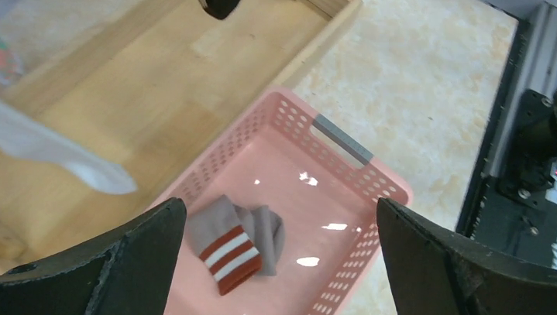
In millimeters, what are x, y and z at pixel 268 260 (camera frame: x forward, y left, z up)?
(379, 11, -117)

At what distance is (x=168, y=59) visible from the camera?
1.581 ft

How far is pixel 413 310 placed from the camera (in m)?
0.108

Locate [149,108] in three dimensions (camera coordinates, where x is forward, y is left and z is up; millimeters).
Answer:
(453, 175, 66)

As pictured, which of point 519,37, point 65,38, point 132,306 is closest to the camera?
point 132,306

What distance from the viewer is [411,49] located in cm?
55.2

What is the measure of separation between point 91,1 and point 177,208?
510 mm

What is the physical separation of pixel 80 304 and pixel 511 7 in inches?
32.70

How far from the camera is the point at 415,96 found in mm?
519

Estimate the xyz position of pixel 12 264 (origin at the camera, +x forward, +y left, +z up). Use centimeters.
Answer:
(34.8, 28.1, -11.3)

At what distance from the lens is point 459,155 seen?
49.2 cm

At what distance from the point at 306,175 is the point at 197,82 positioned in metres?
0.201

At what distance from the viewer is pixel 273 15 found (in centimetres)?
53.1

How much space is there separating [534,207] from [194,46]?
539mm

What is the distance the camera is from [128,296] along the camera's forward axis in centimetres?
9.4

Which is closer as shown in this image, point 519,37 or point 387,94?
point 387,94

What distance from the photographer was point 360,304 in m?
0.403

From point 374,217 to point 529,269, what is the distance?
36.0 centimetres

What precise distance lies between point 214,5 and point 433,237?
0.306 meters

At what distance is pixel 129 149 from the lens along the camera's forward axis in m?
0.430

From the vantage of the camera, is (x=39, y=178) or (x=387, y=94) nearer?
(x=39, y=178)

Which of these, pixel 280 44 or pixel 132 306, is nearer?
pixel 132 306

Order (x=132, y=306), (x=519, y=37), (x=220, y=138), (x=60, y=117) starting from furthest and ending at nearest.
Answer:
(x=519, y=37) → (x=60, y=117) → (x=220, y=138) → (x=132, y=306)
